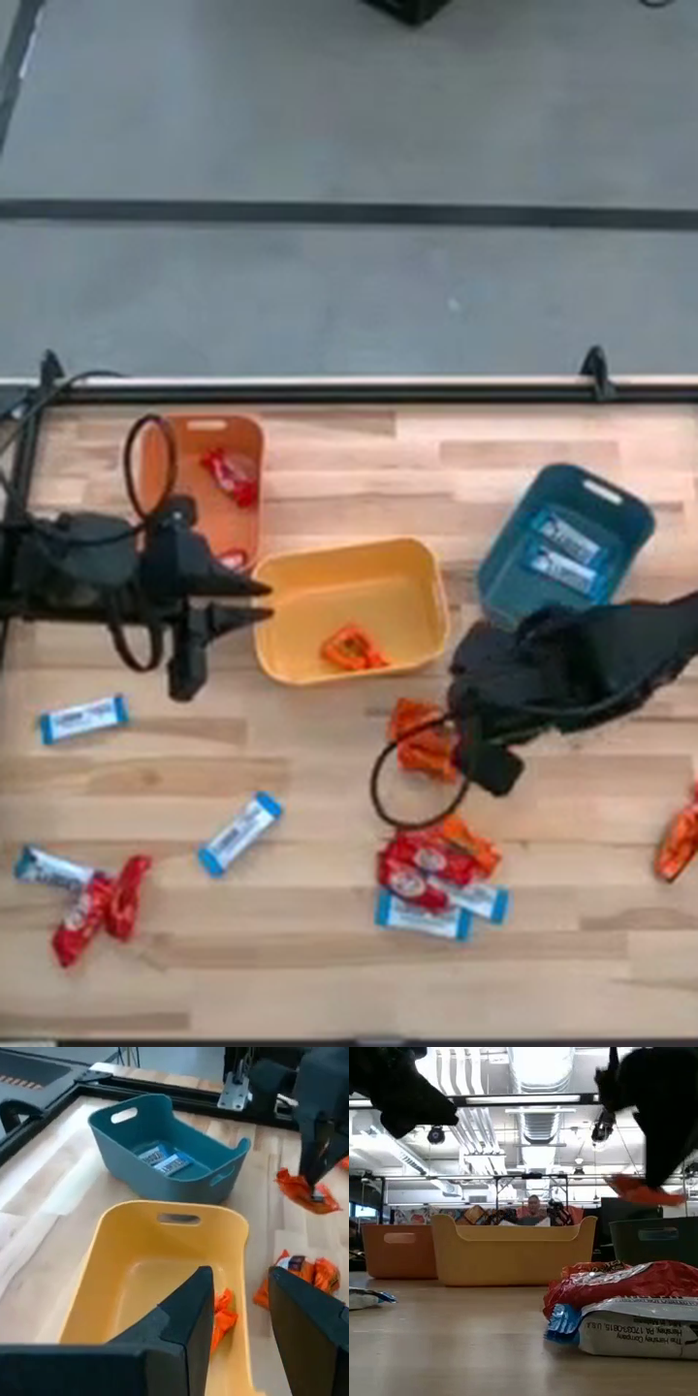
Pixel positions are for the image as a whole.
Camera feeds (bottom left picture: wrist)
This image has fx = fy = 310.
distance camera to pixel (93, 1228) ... 0.406 metres
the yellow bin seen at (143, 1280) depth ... 0.345 metres
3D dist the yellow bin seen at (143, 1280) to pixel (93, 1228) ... 0.106 metres
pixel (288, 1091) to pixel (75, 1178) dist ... 0.317 metres
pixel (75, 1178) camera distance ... 0.475 metres
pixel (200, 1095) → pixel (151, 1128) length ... 0.193 metres
